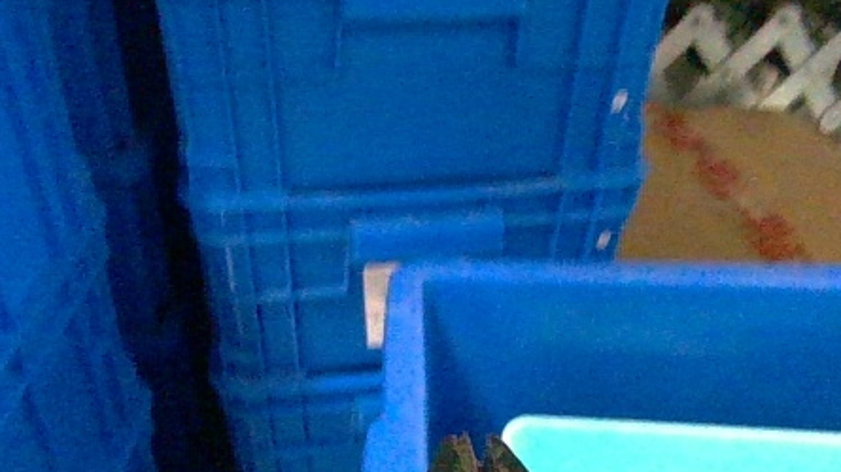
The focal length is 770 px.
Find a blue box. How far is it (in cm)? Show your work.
Pixel: (350, 61)
Edges: (163, 21), (648, 67)
Size in the image = √((648 - 163)² + (67 - 21)²) = 487 px
Real size ≈ 29.7 cm
Depth = focal length × real size / size in the image = 770 × 29.7 / 487 = 47.0 cm
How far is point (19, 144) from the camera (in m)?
0.375
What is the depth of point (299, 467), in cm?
62.2
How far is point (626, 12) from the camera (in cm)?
46.1
